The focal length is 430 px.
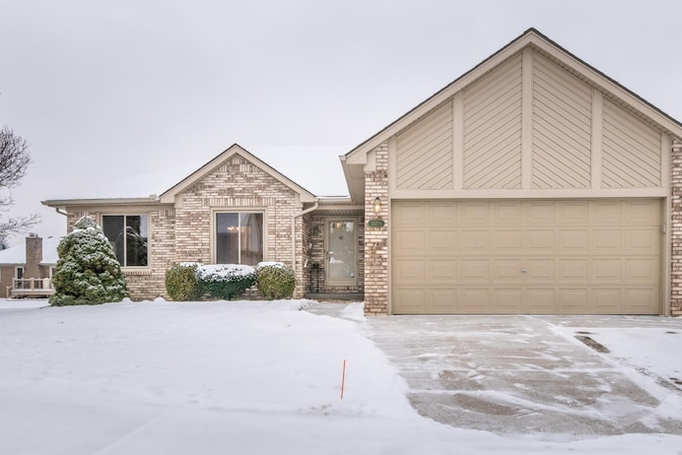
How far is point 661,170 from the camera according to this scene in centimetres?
876

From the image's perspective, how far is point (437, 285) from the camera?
9.01 m

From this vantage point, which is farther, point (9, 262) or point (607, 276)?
point (9, 262)

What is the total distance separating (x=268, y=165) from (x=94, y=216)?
19.0ft

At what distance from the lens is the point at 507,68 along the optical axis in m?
9.05

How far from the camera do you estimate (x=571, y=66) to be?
877cm

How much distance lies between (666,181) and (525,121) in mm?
3052

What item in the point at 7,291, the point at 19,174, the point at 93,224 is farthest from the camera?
the point at 7,291

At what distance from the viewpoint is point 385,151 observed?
29.7 feet

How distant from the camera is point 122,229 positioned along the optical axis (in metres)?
13.7

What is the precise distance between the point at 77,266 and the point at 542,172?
443 inches

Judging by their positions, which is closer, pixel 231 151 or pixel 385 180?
pixel 385 180

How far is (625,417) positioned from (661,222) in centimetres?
722

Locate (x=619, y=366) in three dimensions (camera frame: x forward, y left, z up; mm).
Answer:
(4711, -3078, -1545)

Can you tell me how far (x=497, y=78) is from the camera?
9.02 metres

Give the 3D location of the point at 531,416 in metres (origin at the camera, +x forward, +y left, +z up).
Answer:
(3.31, -1.49, -1.47)

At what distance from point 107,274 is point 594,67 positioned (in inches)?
485

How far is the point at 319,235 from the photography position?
13971 millimetres

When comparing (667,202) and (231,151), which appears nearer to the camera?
(667,202)

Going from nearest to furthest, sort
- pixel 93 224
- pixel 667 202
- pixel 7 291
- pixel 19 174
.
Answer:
pixel 667 202
pixel 93 224
pixel 19 174
pixel 7 291

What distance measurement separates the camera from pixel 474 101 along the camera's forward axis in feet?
29.5

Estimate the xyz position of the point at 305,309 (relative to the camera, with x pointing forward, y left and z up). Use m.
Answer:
(10.01, 0.83, -1.93)

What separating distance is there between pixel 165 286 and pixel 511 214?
1000 cm
